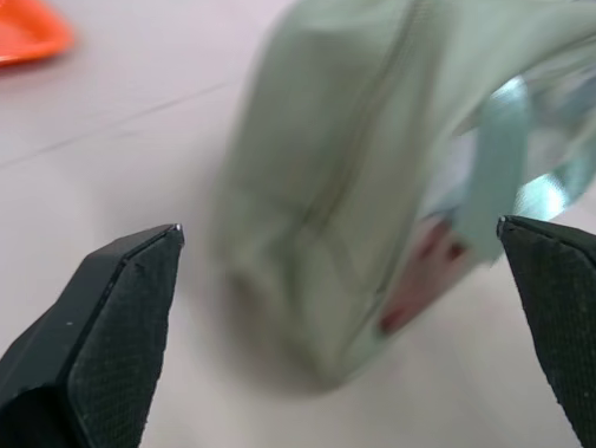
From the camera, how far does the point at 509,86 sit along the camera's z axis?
146mm

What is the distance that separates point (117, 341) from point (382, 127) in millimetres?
108

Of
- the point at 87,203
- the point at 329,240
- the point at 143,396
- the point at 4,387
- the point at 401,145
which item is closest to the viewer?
the point at 4,387

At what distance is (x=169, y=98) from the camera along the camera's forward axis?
1.140 ft

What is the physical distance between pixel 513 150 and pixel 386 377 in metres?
0.12

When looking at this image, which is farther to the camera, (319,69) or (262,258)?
(262,258)

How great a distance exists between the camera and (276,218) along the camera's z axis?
0.626ft

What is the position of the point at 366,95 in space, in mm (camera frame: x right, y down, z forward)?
(23, -42, 152)

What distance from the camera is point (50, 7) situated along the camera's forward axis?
0.40 metres

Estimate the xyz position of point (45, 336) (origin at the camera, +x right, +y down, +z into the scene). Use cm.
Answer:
(-3.4, 1.5, 6.3)

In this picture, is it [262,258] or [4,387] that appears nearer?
[4,387]

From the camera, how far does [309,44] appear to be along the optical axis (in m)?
0.16

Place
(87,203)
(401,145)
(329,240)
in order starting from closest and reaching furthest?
(401,145) < (329,240) < (87,203)

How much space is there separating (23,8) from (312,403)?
1.214 feet

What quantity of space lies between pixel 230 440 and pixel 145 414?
0.12 metres

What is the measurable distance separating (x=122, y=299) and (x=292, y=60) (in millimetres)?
118

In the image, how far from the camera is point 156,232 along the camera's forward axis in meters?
0.10

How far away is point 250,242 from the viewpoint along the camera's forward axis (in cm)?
19.9

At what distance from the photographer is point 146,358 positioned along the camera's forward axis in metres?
0.08

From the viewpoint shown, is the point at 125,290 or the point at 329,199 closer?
the point at 125,290

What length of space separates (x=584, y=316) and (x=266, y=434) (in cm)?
15.1

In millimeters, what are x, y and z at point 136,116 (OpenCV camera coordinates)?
(-113, -76, 324)

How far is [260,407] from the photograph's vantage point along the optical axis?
0.20 meters
